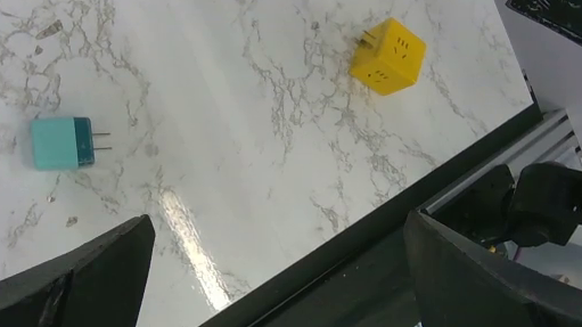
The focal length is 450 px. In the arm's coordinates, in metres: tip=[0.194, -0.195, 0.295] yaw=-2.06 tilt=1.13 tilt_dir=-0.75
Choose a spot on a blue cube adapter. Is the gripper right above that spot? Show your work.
Blue cube adapter: at (62, 139)
Spot straight below the gripper: (132, 244)
Offset right in the image ≈ -0.064 m
Offset up in the image ≈ 0.082 m
Image right, in the arm's axes = (cos(yaw), sin(yaw)) = (cos(-2.06), sin(-2.06)) = (-0.470, -0.883)
Image up, in the arm's axes = (-sin(yaw), cos(yaw)) = (0.883, -0.470)
Move = offset right · image right + offset up · image up = -0.064 · (-0.470, -0.883) + 0.082 · (0.883, -0.470) = (0.102, 0.018) m
Target = tip + move = (0.194, -0.195) + (0.102, 0.018) = (0.296, -0.177) m
Length of the move = √(0.102² + 0.018²) = 0.104 m
Lined up (within 0.02 m)? 0.104 ≥ 0.02, so no
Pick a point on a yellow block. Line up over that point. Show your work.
Yellow block: at (391, 54)
Spot straight below the gripper: (132, 244)
Offset right in the image ≈ 0.256 m
Offset up in the image ≈ 0.208 m
Image right, in the arm's axes = (cos(yaw), sin(yaw)) = (cos(-2.06), sin(-2.06)) = (-0.470, -0.883)
Image up, in the arm's axes = (-sin(yaw), cos(yaw)) = (0.883, -0.470)
Move = offset right · image right + offset up · image up = 0.256 · (-0.470, -0.883) + 0.208 · (0.883, -0.470) = (0.063, -0.324) m
Target = tip + move = (0.194, -0.195) + (0.063, -0.324) = (0.257, -0.519) m
Length of the move = √(0.063² + (-0.324)²) = 0.330 m
Lined up before moving (within 0.02 m)? 0.330 ≥ 0.02, so no
